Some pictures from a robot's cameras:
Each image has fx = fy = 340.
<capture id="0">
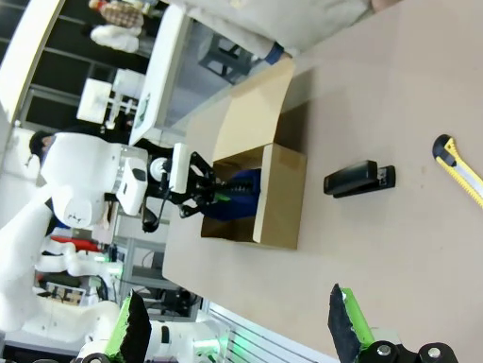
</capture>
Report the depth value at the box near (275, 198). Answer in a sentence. The camera is separated from the box near (275, 198) by 0.6 m.
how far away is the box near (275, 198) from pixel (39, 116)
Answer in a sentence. The distance separating pixel (39, 116) and the box near (275, 198) is roughly 6.4 m.
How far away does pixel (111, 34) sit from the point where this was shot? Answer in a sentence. The distance between the lens and pixel (111, 34) is 5.4 m.
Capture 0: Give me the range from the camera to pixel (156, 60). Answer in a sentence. Pixel (156, 60) has a depth from the camera of 2.3 m.
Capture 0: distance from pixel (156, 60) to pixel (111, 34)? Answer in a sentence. Between pixel (156, 60) and pixel (111, 34), the distance is 3.9 m.
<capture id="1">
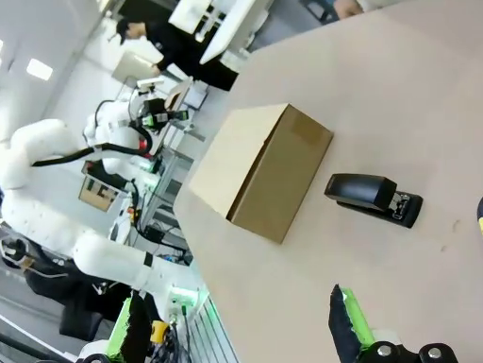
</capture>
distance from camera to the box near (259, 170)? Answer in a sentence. Looking through the camera, the box near (259, 170) is about 0.5 m away.
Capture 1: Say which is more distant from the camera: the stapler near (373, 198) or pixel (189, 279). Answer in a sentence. Between the stapler near (373, 198) and pixel (189, 279), the object deeper in the scene is pixel (189, 279).
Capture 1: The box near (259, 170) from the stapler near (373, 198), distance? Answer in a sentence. The real-world distance between the box near (259, 170) and the stapler near (373, 198) is approximately 0.2 m.
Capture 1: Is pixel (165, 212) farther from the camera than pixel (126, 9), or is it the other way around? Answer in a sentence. Comparing how far pixel (165, 212) and pixel (126, 9) are from the camera, the farther is pixel (126, 9).
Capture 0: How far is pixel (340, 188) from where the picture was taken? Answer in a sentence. The camera is separated from pixel (340, 188) by 0.5 m.
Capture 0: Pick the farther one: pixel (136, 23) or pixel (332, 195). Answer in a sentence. Of pixel (136, 23) and pixel (332, 195), the camera is farther from pixel (136, 23).
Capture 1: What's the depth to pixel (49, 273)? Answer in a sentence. From the lens, pixel (49, 273) is about 2.2 m away.
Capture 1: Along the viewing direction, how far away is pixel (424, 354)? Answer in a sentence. The scene depth at pixel (424, 354) is 0.1 m.
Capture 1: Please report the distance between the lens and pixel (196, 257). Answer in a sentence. Pixel (196, 257) sits 0.8 m from the camera.
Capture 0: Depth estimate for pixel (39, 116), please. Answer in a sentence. The range from the camera to pixel (39, 116) is 5.5 m.
